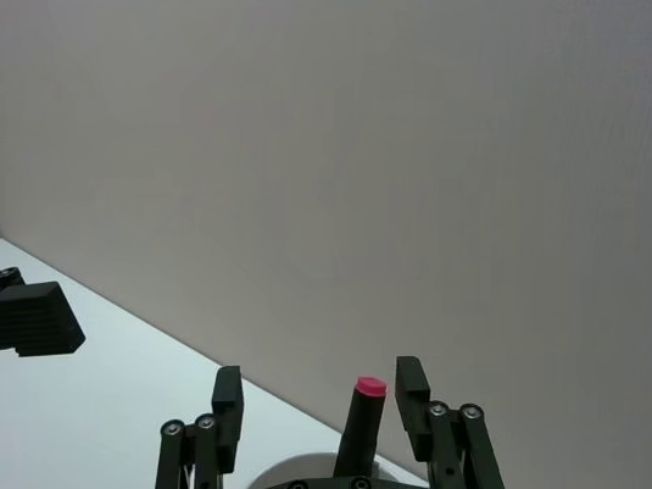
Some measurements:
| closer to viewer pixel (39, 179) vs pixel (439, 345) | pixel (439, 345) |
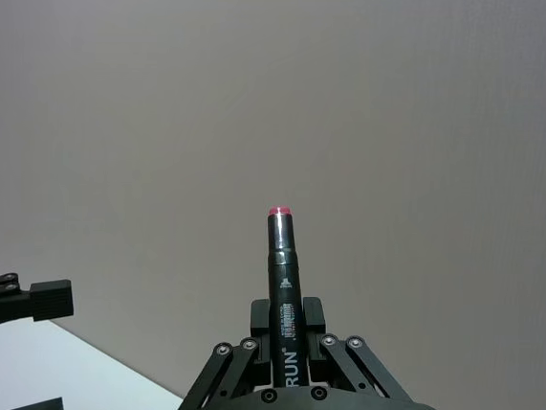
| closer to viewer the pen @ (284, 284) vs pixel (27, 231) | pen @ (284, 284) |
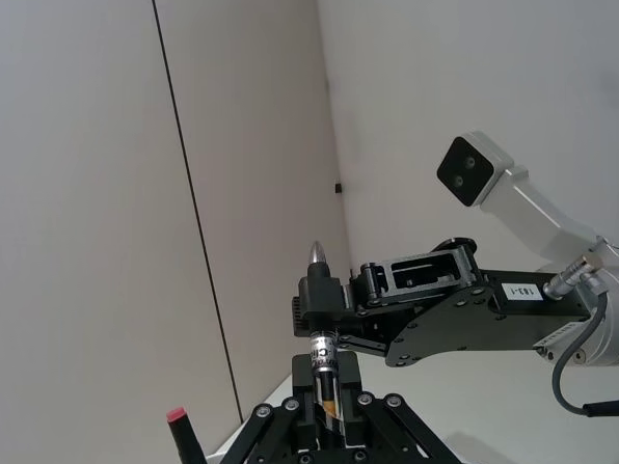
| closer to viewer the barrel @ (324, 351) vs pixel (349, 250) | barrel @ (324, 351) |
